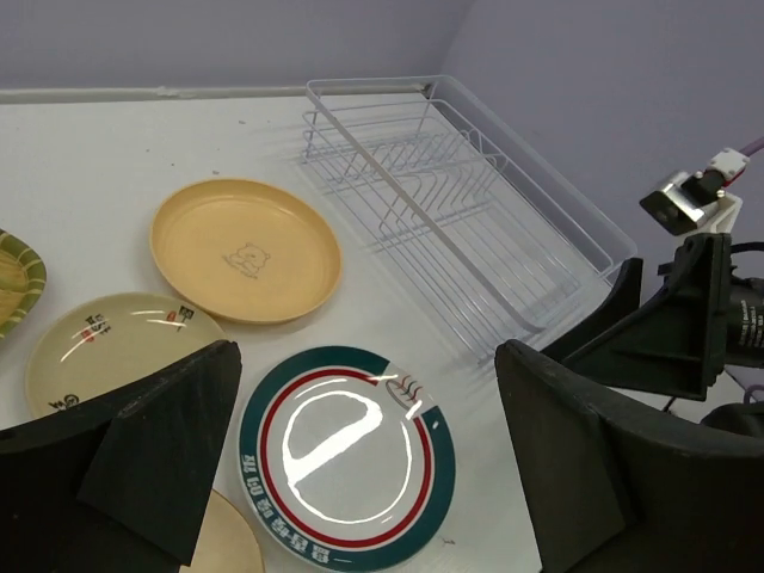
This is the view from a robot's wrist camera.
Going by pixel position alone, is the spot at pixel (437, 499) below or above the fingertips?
In the photo, the spot at pixel (437, 499) is below the fingertips.

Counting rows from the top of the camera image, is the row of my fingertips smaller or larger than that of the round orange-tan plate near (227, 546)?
The row number is smaller for the fingertips.

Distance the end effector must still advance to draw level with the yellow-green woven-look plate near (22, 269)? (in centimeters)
Around 16.9 cm to go.

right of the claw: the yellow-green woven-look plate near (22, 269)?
nope

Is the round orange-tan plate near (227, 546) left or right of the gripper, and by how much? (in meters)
About 0.108 m left, I think.

